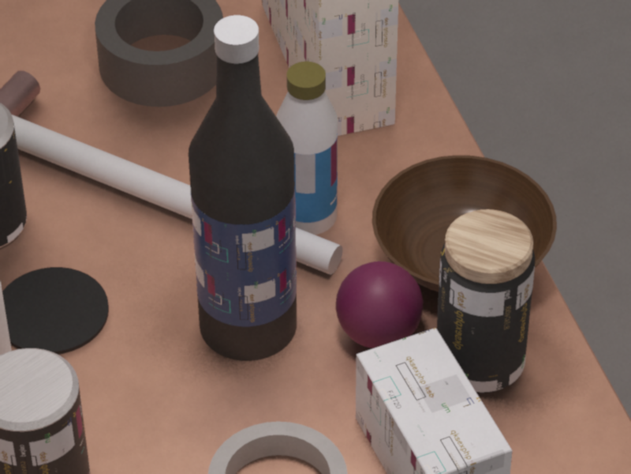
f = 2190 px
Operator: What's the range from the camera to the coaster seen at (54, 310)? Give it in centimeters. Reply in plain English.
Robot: Maybe 171 cm.
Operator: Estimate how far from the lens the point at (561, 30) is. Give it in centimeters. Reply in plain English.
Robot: The depth is 304 cm.
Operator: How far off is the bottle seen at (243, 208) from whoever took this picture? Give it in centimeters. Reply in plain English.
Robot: The camera is 156 cm from the bottle seen at (243, 208).
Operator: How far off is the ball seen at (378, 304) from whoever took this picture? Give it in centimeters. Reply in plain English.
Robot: Roughly 164 cm.
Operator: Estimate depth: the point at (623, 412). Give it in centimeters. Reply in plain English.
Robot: Close to 164 cm.
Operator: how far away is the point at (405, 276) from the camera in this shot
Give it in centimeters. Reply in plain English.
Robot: About 166 cm.
